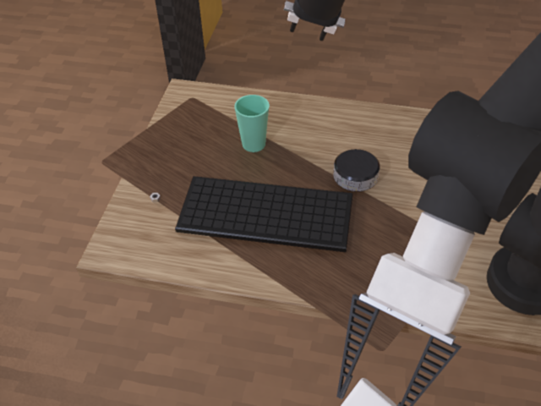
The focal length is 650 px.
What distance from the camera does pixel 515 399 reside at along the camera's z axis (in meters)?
1.760

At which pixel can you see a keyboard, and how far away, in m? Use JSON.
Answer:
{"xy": [266, 213], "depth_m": 1.160}

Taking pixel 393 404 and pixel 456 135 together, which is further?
pixel 393 404

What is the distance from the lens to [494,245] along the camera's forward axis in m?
1.122

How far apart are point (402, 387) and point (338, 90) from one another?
1.294 m

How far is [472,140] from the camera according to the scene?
23.79 inches

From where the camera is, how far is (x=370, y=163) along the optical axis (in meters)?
1.212

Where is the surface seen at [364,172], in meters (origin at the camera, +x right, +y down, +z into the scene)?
(0.172, -0.055, 1.196)

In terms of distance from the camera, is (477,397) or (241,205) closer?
(241,205)

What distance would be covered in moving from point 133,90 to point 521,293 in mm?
2017

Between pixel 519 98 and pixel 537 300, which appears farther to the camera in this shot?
pixel 537 300

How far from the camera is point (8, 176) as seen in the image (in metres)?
2.370

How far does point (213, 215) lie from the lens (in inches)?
45.66

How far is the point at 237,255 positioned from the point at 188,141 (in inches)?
12.15

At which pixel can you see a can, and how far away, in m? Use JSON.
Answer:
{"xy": [356, 170], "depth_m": 1.201}

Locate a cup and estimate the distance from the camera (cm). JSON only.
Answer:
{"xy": [252, 124], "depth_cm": 122.7}

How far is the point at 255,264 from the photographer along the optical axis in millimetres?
1107

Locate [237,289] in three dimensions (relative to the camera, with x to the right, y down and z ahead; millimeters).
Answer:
(-53, 142, 1074)

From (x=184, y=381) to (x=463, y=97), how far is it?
4.560 ft

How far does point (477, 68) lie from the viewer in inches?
107.50
